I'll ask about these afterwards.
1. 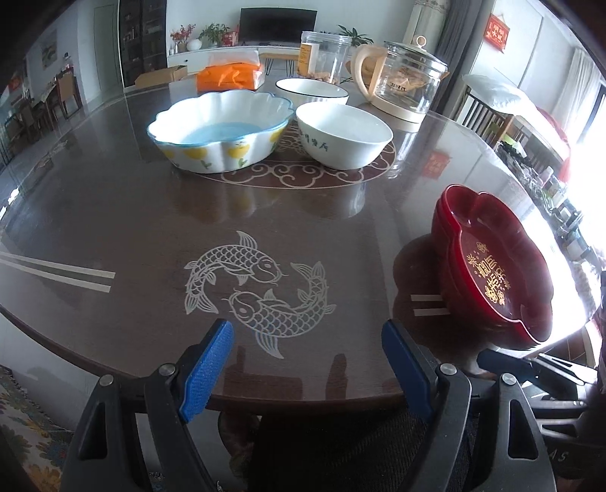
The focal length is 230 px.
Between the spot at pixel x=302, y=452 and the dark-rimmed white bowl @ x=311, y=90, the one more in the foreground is the spot at pixel x=302, y=452.
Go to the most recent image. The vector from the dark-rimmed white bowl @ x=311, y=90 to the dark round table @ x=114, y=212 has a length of 34.9 cm.
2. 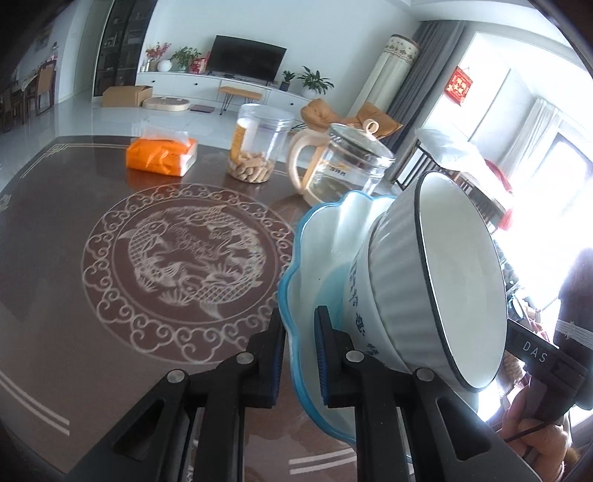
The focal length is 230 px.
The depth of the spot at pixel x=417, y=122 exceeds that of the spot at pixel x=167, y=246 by 159.1 cm.
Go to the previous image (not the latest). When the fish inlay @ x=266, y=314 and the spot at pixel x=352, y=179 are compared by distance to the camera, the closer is the fish inlay @ x=266, y=314.
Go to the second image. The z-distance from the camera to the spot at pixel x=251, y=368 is 7.2 cm.
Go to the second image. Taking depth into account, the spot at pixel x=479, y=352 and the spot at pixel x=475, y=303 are 3.4 cm apart.
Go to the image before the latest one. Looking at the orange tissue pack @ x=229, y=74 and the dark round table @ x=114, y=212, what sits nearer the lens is the dark round table.
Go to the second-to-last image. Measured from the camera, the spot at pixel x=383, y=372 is 14.4 cm away.
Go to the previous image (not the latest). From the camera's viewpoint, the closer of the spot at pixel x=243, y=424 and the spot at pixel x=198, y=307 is the spot at pixel x=198, y=307.
